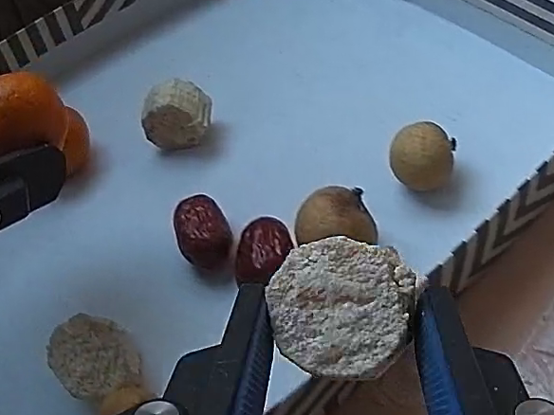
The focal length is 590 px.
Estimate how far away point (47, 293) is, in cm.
19.5
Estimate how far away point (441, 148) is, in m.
0.20
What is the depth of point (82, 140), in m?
0.23
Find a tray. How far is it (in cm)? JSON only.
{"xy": [325, 28], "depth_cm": 28.7}
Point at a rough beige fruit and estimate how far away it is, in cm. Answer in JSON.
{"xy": [330, 212], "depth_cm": 18.0}
